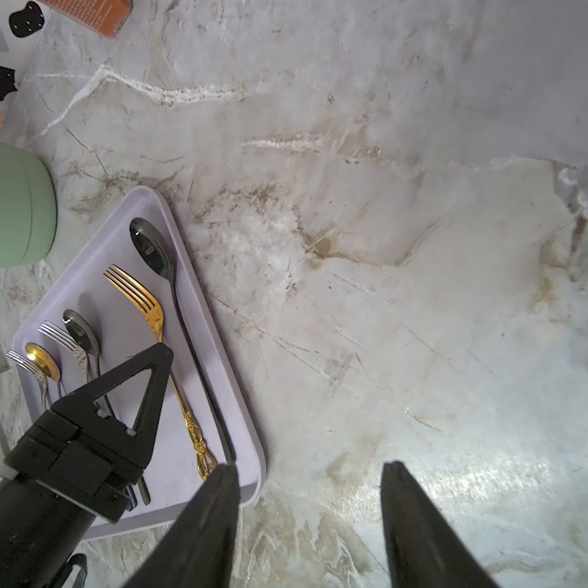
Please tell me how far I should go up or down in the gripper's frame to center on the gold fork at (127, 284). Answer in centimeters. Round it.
5 centimetres down.
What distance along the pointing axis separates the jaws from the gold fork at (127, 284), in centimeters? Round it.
22 centimetres.
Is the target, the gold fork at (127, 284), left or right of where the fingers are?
Left.
